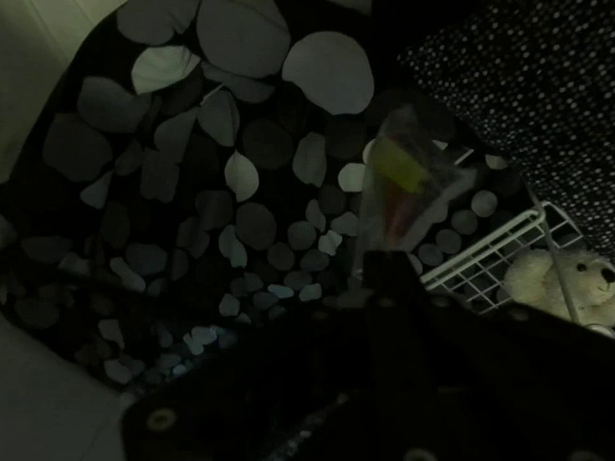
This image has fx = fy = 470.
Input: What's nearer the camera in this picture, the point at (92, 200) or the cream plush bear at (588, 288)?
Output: The cream plush bear at (588, 288).
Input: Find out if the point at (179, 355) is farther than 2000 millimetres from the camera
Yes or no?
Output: No.
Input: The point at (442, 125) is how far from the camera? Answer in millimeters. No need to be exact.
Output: Approximately 564 millimetres.
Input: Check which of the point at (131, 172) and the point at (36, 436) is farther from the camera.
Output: The point at (36, 436).
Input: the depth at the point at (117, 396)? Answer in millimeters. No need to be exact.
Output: Approximately 1236 millimetres.
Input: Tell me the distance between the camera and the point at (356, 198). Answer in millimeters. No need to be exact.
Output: Approximately 719 millimetres.
